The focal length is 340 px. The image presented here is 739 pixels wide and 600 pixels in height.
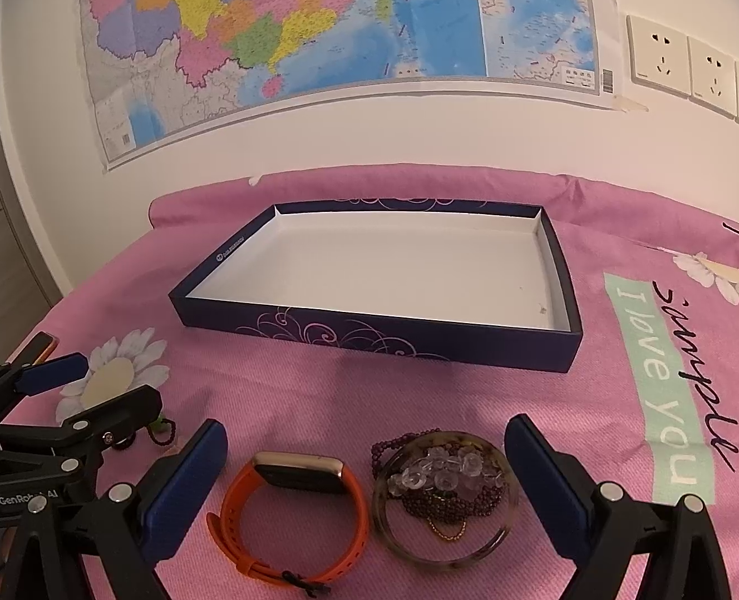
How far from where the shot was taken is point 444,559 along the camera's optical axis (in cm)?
10.7

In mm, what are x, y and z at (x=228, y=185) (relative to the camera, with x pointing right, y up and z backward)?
(-223, 188, -494)

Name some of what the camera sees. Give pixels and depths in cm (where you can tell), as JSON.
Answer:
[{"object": "empty dark blue box", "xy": [378, 331], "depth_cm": 19.8}, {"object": "brown bangle", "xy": [446, 501]}, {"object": "orange smartwatch", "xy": [290, 508], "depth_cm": 13.4}]

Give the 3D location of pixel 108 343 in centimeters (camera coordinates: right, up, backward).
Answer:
(-25.5, -3.7, -26.0)

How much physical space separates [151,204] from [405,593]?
70.8 cm

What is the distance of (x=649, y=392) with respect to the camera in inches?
5.88

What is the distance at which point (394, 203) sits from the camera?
34.3cm

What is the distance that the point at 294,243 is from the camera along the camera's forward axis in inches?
13.82

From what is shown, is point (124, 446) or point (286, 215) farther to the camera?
point (286, 215)

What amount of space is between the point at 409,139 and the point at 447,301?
25.1 cm

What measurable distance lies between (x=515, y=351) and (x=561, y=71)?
33.4cm

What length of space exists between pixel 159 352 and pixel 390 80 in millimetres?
383

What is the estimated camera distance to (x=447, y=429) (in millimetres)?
161

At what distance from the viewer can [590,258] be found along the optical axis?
26.6 cm

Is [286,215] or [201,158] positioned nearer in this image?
[286,215]

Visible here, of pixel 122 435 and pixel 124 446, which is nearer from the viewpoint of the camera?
pixel 122 435

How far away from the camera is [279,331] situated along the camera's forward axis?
227 mm

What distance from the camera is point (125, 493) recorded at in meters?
0.06
